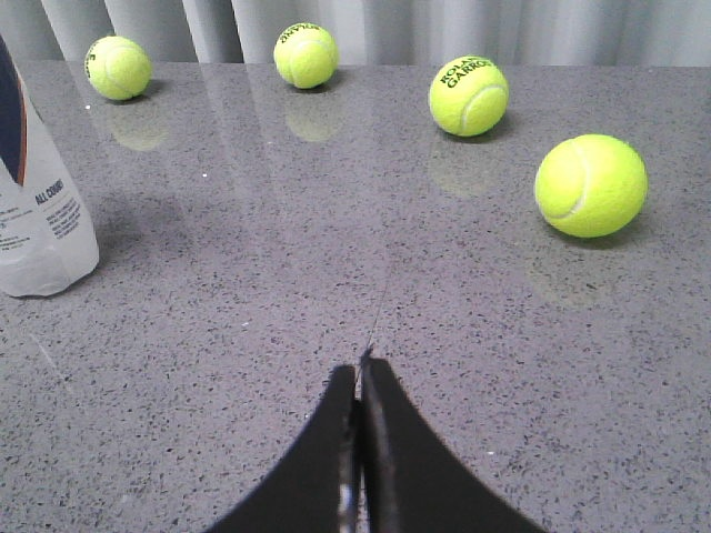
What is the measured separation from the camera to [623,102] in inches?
19.66

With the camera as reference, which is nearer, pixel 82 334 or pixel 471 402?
pixel 471 402

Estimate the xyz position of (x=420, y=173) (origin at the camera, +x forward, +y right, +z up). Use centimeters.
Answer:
(44.2, 4.9, 6.6)

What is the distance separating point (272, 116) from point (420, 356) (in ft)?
1.172

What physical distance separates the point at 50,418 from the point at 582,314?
0.293m

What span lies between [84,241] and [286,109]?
0.277m

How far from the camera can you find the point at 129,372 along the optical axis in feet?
1.011

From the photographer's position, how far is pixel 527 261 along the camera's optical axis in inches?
13.60

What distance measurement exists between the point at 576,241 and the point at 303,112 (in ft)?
1.039

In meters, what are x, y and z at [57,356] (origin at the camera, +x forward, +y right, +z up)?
(0.325, -0.179, -0.060)

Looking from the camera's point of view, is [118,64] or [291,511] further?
[118,64]

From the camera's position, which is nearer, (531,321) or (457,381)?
(457,381)

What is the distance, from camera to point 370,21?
0.608 m

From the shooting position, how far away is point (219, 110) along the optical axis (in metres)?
0.591

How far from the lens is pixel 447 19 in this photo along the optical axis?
1.902ft

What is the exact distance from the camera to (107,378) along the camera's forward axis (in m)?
0.307

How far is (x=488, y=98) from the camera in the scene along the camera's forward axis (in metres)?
0.444
